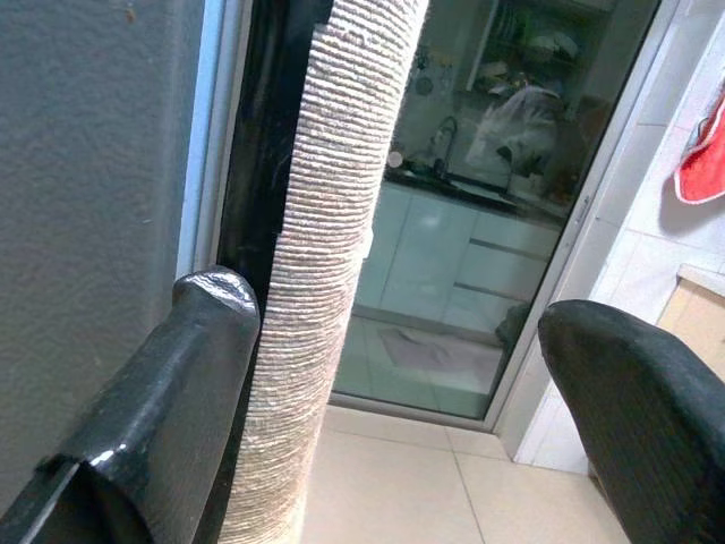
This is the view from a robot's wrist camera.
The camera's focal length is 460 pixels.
(1) What depth would a depth sensor at the camera report for the cloth seen at (330, 260)? In millimeters, please. Reply in plain English.
Solution: The depth is 105 millimetres.
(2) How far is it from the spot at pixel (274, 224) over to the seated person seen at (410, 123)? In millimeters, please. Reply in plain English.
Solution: This image doesn't seem to have a seated person in it.
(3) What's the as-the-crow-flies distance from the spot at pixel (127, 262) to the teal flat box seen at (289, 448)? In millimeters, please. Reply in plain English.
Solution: There isn't a teal flat box in this view.
